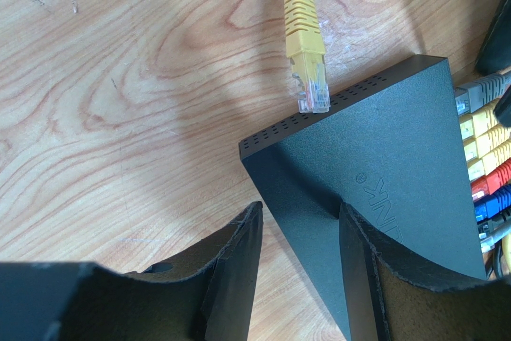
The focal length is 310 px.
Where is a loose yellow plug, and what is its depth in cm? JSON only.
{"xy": [308, 63], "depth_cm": 11.3}
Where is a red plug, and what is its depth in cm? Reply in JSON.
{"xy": [496, 177], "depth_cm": 17.4}
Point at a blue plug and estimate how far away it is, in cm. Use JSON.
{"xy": [496, 203], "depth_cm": 18.0}
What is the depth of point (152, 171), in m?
0.15
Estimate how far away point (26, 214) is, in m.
0.14
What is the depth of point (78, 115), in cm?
13.1
